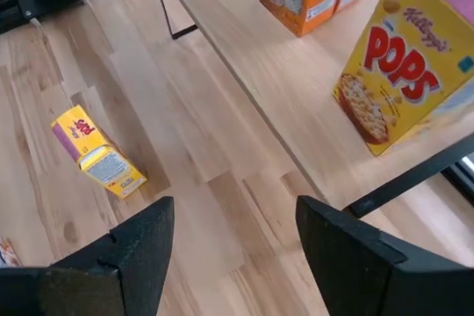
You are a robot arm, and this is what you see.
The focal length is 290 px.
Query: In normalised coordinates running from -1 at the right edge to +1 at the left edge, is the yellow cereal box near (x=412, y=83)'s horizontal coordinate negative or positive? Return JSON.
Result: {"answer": "negative"}
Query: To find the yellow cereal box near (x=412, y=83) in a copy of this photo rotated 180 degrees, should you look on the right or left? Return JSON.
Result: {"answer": "left"}
